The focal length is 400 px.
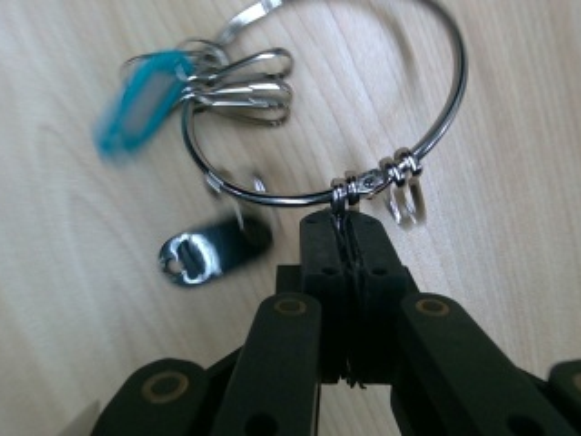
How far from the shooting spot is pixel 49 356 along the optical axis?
0.168 m

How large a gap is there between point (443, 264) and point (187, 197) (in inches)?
4.16

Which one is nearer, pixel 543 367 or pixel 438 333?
pixel 438 333

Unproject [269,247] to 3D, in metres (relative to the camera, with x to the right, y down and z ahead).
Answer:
(-0.008, 0.012, 0.159)

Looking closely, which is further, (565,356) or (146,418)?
(565,356)

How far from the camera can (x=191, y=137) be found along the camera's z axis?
0.493 feet

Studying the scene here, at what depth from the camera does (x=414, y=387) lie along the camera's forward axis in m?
0.066

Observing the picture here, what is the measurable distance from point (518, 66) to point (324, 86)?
73 mm

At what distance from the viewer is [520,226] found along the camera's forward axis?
0.506ft

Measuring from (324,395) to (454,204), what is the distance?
9.7 centimetres

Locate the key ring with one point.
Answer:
(454, 100)

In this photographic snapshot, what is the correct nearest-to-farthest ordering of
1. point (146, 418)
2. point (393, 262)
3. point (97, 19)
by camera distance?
point (146, 418) < point (393, 262) < point (97, 19)

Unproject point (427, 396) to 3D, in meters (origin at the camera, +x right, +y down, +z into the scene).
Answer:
(0.022, 0.028, 0.061)

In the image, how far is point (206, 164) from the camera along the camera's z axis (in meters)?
0.153

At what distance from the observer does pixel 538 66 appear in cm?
14.4

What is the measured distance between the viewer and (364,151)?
151 mm

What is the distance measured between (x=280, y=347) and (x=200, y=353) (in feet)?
0.384

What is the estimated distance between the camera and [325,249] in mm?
91

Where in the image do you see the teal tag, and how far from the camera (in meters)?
[140,100], 0.147 meters
